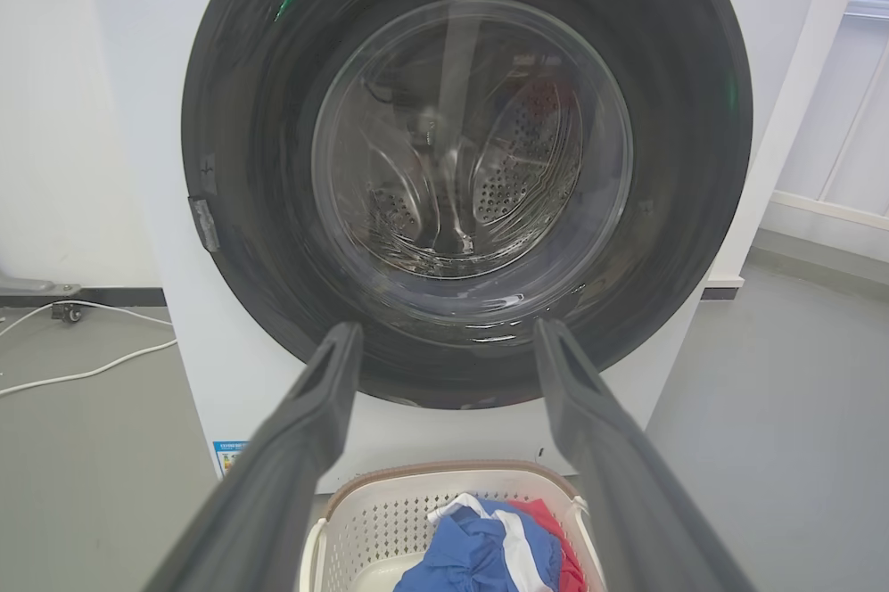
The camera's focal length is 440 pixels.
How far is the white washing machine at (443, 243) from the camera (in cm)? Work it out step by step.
Actual size ≈ 54.7 cm
Edges: (153, 243), (720, 243)
Apparent size = 720 - 153 = 567 px
Depth = focal length * actual size / apparent size = 440 * 54.7 / 567 = 42.4 cm
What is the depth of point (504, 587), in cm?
44.1
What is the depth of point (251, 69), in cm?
32.9
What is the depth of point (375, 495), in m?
0.525
